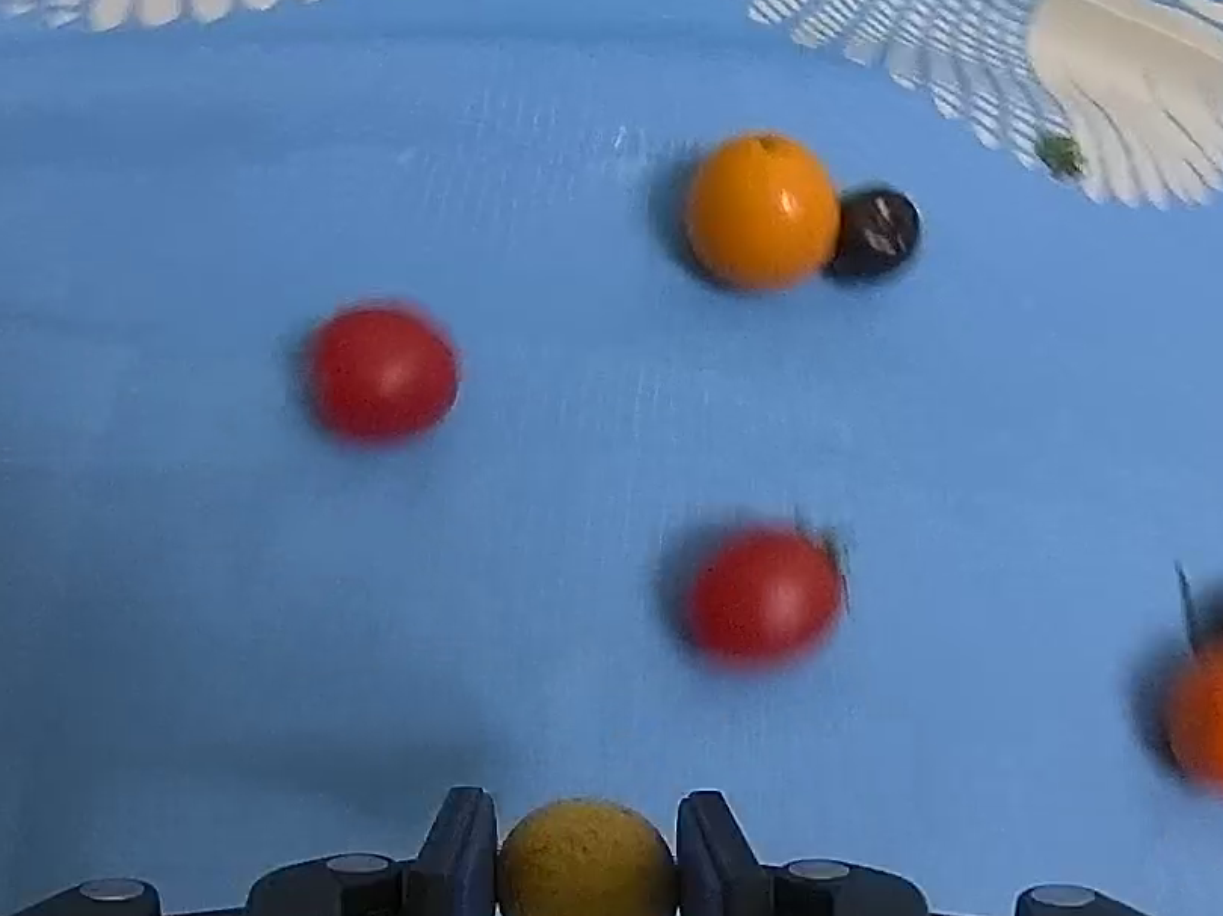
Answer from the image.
With a horizontal ruler's zero at the left edge of the photo, which has the larger reading, the red round fruit near (376,364) or the orange near (761,215)?
the orange

In a camera frame with z pointing forward, is the z-offset from the orange near (761,215) to the yellow fruit near (586,874) positive or negative?
negative

Suppose the orange near (761,215) is to be moved into the red round fruit near (376,364)'s column of the photo. Is the needed shift toward the left?
yes

A rangefinder aimed at the yellow fruit near (586,874) accidentally measured the red round fruit near (376,364) instead. Is the resulting reading for the yellow fruit near (586,874) too high or too low?
too high

